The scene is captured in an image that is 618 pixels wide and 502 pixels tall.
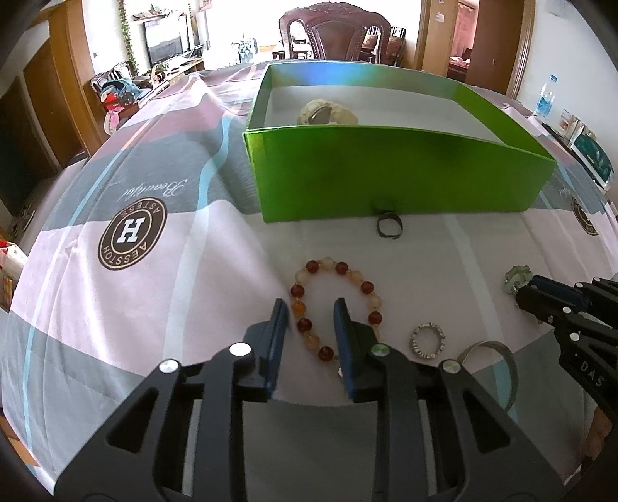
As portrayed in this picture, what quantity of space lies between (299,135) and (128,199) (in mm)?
202

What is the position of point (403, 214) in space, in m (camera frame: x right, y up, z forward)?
(0.072, 0.023, 0.173)

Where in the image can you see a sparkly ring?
[428, 340]

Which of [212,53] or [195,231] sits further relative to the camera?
[212,53]

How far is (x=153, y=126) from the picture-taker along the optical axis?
1.006 feet

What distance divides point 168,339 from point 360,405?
11.5 cm

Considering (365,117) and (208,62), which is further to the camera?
(208,62)

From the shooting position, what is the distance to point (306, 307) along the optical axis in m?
0.132

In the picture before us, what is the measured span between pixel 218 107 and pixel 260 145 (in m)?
0.280

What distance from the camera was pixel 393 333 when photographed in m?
0.121

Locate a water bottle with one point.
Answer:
(545,100)

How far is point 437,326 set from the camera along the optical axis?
120 millimetres

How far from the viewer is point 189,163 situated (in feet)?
0.724

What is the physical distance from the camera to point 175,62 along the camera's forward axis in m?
2.705

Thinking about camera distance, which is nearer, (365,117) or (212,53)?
(365,117)

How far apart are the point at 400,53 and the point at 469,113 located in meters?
2.406

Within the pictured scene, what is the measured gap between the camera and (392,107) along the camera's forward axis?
0.917 feet

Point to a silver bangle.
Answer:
(510, 359)

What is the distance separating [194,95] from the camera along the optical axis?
0.378 m

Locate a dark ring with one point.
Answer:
(389,226)

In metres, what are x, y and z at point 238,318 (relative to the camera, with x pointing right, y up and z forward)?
(-0.041, -0.042, 0.127)
